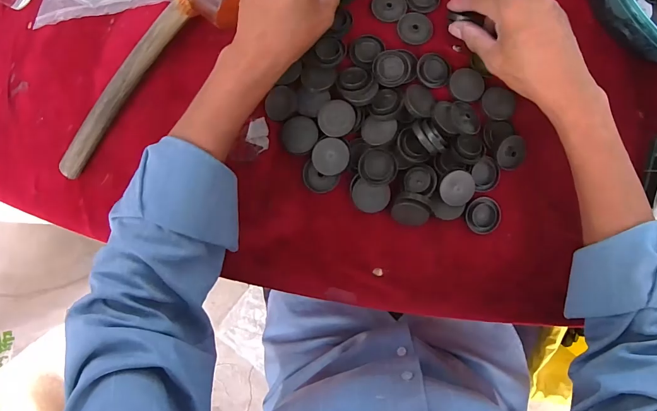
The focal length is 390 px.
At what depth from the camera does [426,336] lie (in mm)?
457

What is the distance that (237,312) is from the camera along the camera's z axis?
1085 mm

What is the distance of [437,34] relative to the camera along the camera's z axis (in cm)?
33.8

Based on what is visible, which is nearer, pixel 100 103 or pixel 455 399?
pixel 455 399

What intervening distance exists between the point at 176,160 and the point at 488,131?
0.27m

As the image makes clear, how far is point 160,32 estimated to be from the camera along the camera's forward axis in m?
0.33

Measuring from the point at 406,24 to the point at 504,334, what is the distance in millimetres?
441

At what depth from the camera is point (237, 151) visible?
362 millimetres

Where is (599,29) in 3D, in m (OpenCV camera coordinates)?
(0.285, -0.189, 0.309)

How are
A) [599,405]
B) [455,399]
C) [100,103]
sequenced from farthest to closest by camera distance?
[100,103] → [455,399] → [599,405]

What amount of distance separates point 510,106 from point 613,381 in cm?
26.1

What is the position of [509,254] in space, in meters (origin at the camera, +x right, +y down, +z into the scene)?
(0.170, 0.049, 0.338)

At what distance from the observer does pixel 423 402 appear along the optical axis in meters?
0.30

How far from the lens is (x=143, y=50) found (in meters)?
0.33

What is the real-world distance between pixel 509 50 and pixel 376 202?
171mm

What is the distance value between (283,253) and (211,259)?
0.237 ft

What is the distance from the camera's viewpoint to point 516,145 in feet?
1.07

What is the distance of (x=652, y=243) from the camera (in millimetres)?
219

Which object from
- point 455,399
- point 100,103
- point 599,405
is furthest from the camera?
point 100,103

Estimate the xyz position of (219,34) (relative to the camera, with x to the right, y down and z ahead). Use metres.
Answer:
(-0.116, -0.170, 0.357)

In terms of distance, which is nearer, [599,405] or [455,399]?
[599,405]

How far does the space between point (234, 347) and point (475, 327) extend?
809 millimetres

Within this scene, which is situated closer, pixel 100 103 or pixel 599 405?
pixel 599 405
